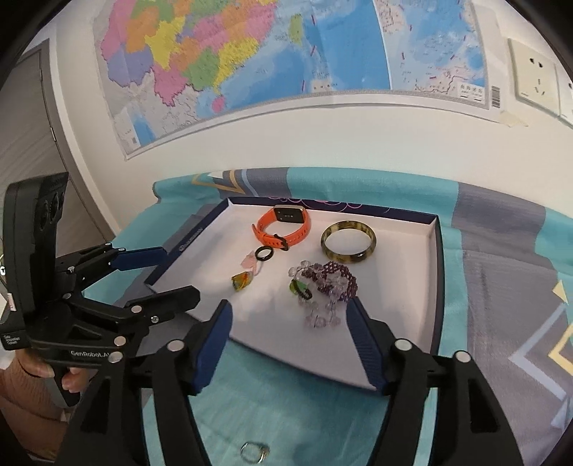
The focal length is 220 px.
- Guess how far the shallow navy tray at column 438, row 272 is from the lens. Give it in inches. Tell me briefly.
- Depth: 6.4 in.
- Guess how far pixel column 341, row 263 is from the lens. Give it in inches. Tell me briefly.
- Depth: 8.7 in.
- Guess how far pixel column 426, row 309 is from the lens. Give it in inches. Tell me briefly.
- Depth: 6.3 in.
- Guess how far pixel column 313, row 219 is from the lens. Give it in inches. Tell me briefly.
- Depth: 10.9 in.
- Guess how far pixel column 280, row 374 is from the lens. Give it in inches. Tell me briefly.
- Depth: 6.0 in.
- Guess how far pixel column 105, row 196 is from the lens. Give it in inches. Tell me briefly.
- Depth: 37.4 in.
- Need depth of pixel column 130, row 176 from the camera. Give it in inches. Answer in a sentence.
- It's roughly 24.6 in from the lens.
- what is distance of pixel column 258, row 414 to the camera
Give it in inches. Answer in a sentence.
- Pixel column 258, row 414 sits about 5.1 in away.
